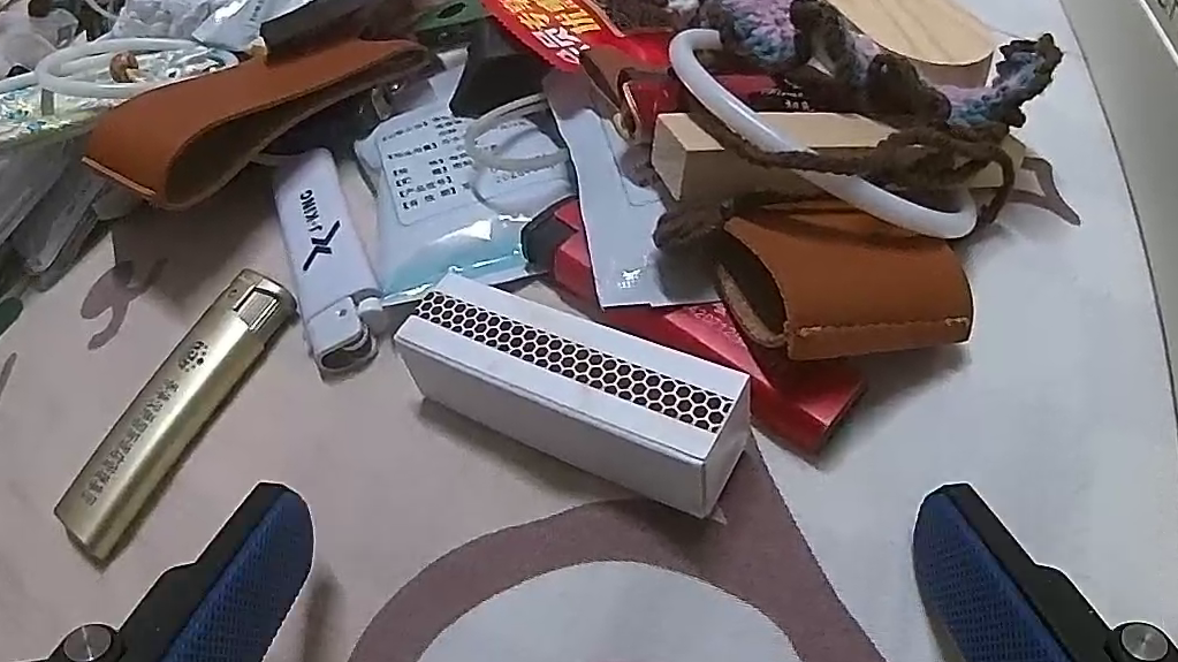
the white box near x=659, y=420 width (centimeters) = 2.5
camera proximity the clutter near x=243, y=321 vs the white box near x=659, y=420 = white box
